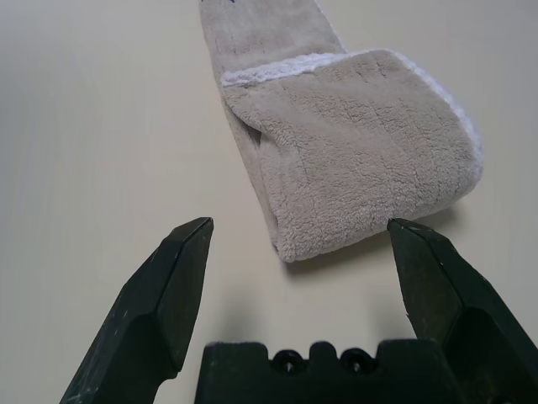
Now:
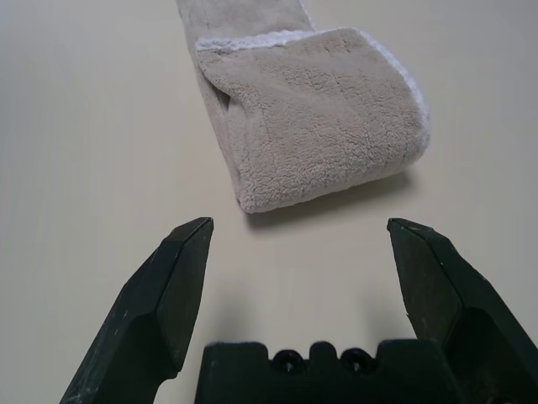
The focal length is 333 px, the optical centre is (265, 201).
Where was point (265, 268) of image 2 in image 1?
[303, 312]
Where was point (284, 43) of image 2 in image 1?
[313, 69]
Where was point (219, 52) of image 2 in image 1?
[246, 86]
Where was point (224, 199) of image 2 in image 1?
[255, 237]
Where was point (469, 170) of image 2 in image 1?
[519, 194]
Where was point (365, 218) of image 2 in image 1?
hidden
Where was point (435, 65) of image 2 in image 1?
[470, 79]
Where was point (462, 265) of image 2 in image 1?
on the gripper
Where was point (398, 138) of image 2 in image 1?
[449, 173]
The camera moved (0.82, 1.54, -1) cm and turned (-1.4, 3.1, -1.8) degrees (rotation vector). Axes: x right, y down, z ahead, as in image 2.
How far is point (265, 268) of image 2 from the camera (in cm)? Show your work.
Match in image 1: (303, 312)
Lens distortion: small
Without the rotation = (303, 312) rotated by (1.4, -3.1, 1.8) degrees = (281, 303)
Shift in y = 303 − 268 = 35 px
Pixels from centre = 303 − 201 = 102 px
Depth = (focal length × move down − pixels from centre × move ahead) ÷ shift = (333 × 1.54 − 102 × (-1)) ÷ 35 = (512.82 − (-102)) ÷ 35 = 614.82 ÷ 35 = 17.6 cm
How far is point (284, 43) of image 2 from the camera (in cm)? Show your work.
Match in image 1: (313, 69)
Lens distortion: small
Without the rotation = (313, 69) rotated by (1.4, -3.1, 1.8) degrees = (299, 62)
Shift in y = 62 − 43 = 19 px
Pixels from centre = 62 − 201 = -139 px
Depth = (focal length × move down − pixels from centre × move ahead) ÷ shift = (333 × 1.54 − (-139) × (-1)) ÷ 19 = (512.82 − 139) ÷ 19 = 373.82 ÷ 19 = 19.7 cm
